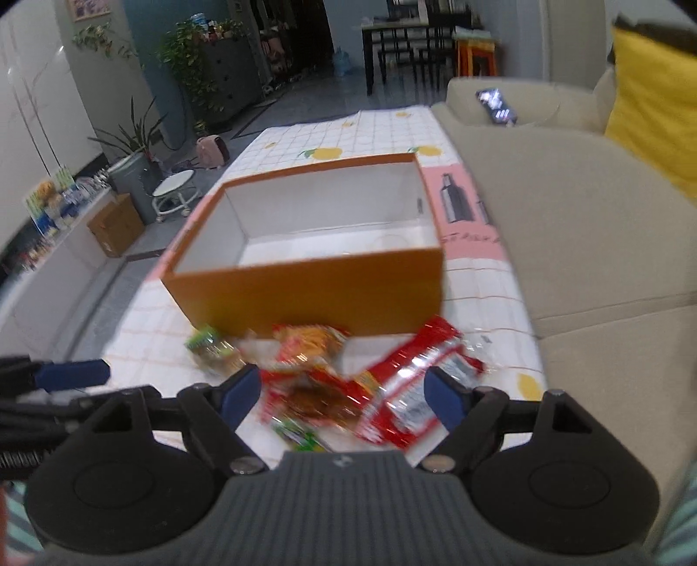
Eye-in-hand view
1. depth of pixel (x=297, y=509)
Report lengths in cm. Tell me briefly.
Pixel (x=297, y=509) sits about 4 centimeters away.
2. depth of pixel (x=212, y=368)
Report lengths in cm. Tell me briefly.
Pixel (x=212, y=368) sits about 35 centimeters away.
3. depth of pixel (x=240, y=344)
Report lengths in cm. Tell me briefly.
Pixel (x=240, y=344) sits about 39 centimeters away.
